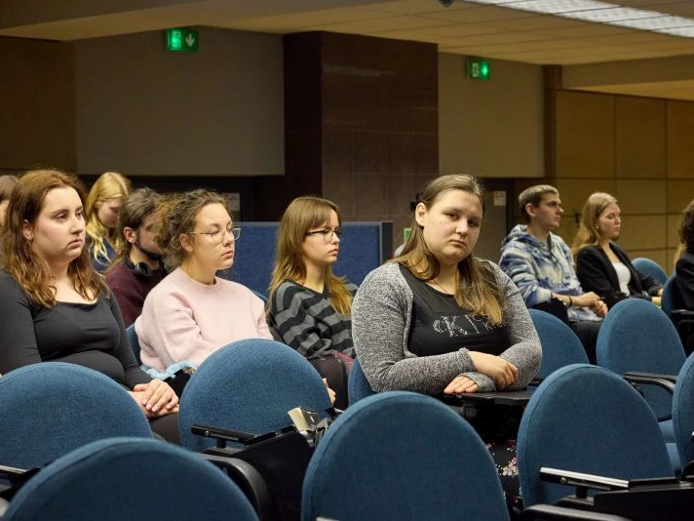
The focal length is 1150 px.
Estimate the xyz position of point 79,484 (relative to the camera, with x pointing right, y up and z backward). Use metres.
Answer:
(-0.38, -0.32, -1.63)

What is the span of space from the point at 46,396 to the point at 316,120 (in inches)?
277

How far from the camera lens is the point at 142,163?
871 cm

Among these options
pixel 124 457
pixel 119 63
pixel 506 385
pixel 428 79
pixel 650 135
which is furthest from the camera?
pixel 650 135

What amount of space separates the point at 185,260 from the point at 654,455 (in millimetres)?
1908

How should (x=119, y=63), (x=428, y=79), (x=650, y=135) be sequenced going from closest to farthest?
(x=119, y=63)
(x=428, y=79)
(x=650, y=135)

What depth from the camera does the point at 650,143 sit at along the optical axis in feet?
42.9

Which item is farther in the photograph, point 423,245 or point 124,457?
point 423,245

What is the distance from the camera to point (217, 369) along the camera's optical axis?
294 centimetres

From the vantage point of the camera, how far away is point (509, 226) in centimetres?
1218

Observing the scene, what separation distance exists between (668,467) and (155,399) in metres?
1.46

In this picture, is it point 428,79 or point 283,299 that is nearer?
point 283,299

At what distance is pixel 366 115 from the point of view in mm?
9656

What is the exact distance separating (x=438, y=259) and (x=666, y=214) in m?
10.6

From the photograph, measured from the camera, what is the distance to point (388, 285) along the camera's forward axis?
3191mm

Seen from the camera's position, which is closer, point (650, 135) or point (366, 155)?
point (366, 155)

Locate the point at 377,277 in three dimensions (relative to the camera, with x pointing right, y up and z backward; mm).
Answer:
(86, -48, -3223)

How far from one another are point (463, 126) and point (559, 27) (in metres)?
2.11

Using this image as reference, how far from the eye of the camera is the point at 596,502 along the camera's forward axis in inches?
89.4

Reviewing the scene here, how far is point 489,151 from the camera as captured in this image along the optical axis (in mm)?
11516

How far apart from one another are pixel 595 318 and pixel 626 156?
6606 mm

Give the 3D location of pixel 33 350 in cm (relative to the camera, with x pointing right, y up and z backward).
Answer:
(-84, -24, -306)

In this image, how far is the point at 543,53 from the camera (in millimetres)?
10867
